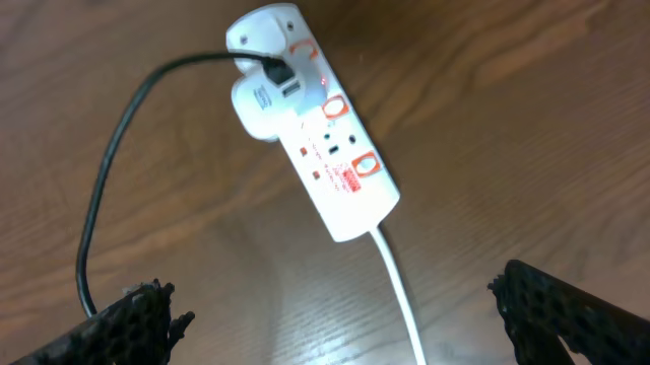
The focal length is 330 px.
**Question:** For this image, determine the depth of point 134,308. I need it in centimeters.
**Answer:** 8.1 cm or so.

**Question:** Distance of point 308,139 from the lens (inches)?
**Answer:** Point 308,139 sits about 10.6 in away.

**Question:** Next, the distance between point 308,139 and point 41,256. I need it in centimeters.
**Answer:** I'd say 29.8 cm.

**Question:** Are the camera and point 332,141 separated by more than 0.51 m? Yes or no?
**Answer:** No

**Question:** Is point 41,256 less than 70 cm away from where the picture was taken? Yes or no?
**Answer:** Yes

